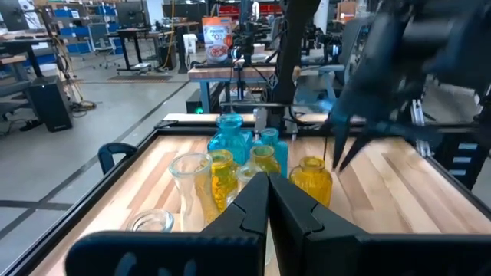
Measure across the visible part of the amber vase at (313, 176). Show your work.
Actual size ≈ 5.6 cm
Endpoints: (299, 165), (331, 189)
Size in pixels = √((331 - 299)² + (189 - 165)²) = 40 px
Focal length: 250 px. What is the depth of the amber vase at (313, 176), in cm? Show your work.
Depth = focal length × actual size / size in pixels = 250 × 5.6 / 40 = 35.0 cm
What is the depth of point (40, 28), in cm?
380.4
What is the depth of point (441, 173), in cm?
54.6
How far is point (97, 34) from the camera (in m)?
5.395
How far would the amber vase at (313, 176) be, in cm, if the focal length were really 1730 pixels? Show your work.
Depth = focal length × actual size / size in pixels = 1730 × 5.6 / 40 = 242.2 cm
